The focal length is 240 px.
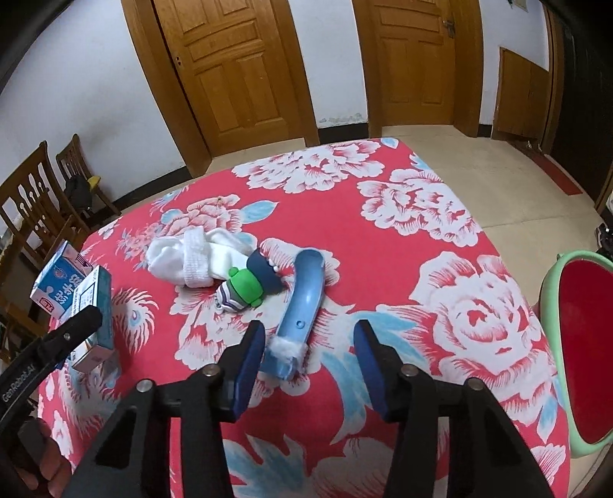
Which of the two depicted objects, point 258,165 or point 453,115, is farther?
point 453,115

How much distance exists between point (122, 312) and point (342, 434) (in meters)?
0.216

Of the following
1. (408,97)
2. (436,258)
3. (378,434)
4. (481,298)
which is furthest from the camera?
(408,97)

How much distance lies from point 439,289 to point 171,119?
5.900 feet

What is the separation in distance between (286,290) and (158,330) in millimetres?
110

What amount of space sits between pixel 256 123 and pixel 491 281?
1.844 meters

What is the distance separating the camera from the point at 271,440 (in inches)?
3.88

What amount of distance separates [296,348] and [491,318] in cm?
12.1

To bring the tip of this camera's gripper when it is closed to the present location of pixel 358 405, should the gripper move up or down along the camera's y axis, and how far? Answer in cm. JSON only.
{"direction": "down", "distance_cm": 3.5}

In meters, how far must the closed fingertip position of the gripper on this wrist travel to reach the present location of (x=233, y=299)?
0.052

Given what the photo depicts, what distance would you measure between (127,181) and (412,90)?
242.9 centimetres

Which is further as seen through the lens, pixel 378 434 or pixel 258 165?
pixel 258 165

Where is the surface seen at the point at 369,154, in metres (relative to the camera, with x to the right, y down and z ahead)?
(0.074, -0.133, 0.250)

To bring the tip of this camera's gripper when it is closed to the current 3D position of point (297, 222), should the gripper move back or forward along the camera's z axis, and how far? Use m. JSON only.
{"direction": "forward", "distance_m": 0.065}

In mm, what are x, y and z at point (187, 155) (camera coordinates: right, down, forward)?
(-886, -819, 1433)

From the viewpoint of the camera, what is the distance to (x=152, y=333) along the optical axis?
6.03 inches

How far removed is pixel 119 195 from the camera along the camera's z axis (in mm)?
1538

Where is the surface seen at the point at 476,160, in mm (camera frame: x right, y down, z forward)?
(1122, -700, 1140)

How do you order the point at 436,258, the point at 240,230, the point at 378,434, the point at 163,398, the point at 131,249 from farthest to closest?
the point at 131,249 > the point at 240,230 > the point at 436,258 > the point at 378,434 > the point at 163,398

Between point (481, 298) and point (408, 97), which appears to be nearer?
point (481, 298)

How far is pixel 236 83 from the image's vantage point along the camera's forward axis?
124.5 centimetres

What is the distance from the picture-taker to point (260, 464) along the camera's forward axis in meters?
0.090

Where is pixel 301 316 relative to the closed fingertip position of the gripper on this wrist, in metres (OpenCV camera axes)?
(-0.004, -0.008, 0.002)

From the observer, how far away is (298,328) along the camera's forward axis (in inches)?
5.02

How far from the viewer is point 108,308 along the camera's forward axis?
14.2 cm

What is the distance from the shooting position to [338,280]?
0.500 ft

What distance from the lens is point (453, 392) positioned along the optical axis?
6.5 centimetres
